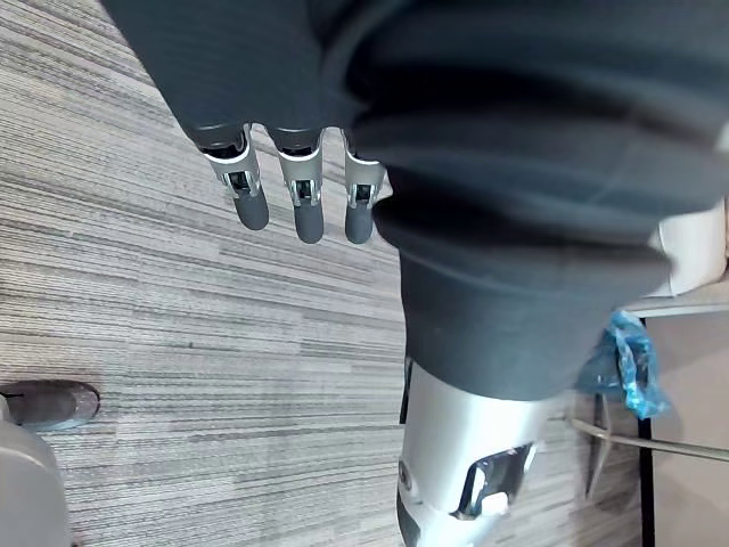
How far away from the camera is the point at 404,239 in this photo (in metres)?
0.069

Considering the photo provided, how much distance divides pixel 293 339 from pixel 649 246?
2.256 feet

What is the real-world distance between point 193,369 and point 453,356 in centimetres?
63.1

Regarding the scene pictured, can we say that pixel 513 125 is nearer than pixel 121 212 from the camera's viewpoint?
Yes

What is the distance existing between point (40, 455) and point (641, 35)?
0.386 metres

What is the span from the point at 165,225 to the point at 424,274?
0.646 metres

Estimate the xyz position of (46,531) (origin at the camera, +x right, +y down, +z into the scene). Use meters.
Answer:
(-0.232, 0.174, 0.239)

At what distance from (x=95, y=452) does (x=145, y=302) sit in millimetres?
231

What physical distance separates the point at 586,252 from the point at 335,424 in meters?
0.749

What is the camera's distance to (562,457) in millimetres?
1171

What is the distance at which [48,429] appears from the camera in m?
0.477

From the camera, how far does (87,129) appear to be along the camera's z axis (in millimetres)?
539

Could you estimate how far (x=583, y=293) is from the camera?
2.39 inches

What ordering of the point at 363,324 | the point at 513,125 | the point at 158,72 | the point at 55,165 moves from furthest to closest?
1. the point at 363,324
2. the point at 55,165
3. the point at 158,72
4. the point at 513,125

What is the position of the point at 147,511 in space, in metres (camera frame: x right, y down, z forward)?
(-0.354, 0.353, 0.538)

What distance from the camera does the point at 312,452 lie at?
2.291 ft

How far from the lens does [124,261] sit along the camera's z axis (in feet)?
1.818

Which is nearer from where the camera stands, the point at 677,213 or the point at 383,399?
the point at 677,213

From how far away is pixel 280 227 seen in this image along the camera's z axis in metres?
0.714

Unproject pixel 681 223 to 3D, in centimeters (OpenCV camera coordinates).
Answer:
(94.8, -18.9, 105.8)

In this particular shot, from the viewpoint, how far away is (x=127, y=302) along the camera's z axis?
0.552 meters

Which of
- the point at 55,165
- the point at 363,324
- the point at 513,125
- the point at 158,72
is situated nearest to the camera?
the point at 513,125
